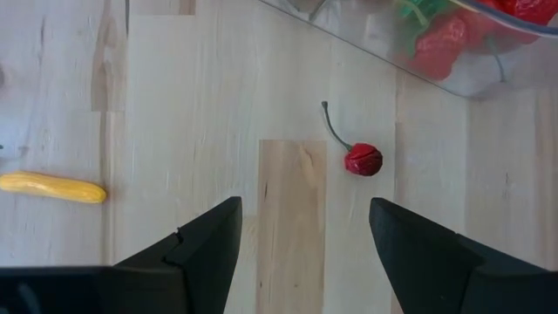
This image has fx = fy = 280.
the stemmed cherry seen at (361,160) offset from gripper (L/R) (centimetres; positive means right): 3.7
the stemmed cherry seen at (361,160) camera distance (centimetres): 16.6
